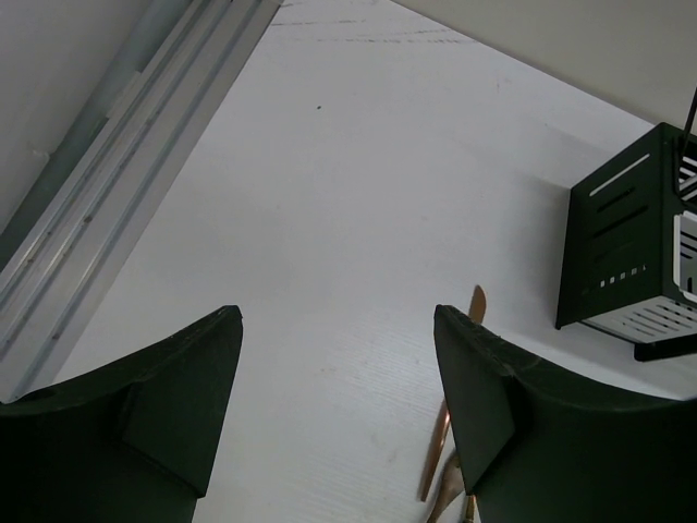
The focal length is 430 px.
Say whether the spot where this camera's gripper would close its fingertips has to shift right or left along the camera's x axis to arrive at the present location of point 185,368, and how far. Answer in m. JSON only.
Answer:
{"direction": "left", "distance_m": 0.033}

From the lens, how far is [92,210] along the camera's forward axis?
1.330ft

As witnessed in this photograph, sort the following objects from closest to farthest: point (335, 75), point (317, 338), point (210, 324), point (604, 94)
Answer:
point (210, 324) → point (317, 338) → point (335, 75) → point (604, 94)

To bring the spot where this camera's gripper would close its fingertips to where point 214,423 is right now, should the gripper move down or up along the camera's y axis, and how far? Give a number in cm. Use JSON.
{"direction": "down", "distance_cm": 2.7}

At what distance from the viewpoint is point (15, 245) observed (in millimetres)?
408

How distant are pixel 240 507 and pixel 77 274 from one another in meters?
0.245

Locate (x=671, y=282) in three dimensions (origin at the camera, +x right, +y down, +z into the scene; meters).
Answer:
(0.257, 0.012, 0.338)

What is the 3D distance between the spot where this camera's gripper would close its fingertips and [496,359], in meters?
0.069

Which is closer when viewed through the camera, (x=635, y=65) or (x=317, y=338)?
(x=317, y=338)

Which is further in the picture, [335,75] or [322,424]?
[335,75]

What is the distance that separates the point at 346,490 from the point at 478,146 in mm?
399

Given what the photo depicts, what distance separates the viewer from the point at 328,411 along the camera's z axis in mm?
369

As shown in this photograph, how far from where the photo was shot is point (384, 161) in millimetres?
473

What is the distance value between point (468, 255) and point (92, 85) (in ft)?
1.511

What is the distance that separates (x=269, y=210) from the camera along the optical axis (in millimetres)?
421

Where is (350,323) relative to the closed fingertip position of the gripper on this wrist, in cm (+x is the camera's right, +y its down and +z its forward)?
(0.4, 3.6, 25.1)

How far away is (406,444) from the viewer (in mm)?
375

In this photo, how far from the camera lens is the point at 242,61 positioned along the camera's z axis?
1.601ft

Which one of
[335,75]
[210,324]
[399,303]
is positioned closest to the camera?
[210,324]

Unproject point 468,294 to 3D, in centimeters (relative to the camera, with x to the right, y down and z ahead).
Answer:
(12.1, 2.8, 44.0)

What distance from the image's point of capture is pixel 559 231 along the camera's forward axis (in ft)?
1.626

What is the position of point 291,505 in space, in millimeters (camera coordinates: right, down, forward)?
(-48, 190, 339)

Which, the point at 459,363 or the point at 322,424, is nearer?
the point at 459,363

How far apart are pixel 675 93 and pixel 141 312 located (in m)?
0.698

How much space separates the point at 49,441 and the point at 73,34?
51.1 cm

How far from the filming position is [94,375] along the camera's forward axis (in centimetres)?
8.7

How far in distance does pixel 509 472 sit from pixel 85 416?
0.238ft
